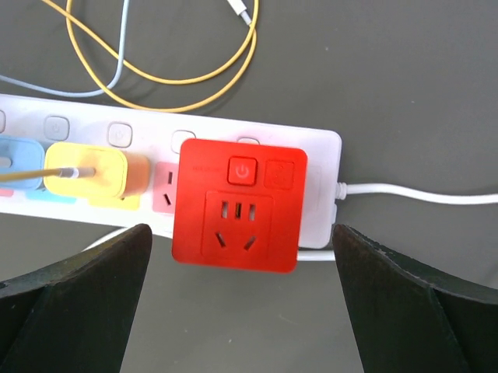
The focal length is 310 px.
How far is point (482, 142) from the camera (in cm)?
22.6
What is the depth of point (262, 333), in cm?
23.3
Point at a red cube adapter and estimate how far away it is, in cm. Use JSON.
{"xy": [241, 190], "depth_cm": 14.4}
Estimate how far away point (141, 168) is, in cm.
18.2
